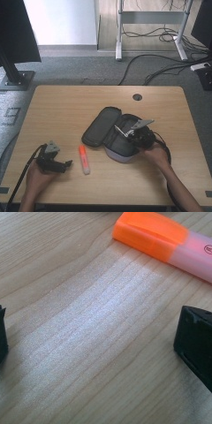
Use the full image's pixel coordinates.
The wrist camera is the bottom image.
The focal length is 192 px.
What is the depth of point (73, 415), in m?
0.09
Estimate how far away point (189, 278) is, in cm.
11.6
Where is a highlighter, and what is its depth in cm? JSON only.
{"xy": [191, 254], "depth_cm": 10.9}
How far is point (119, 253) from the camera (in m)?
0.12
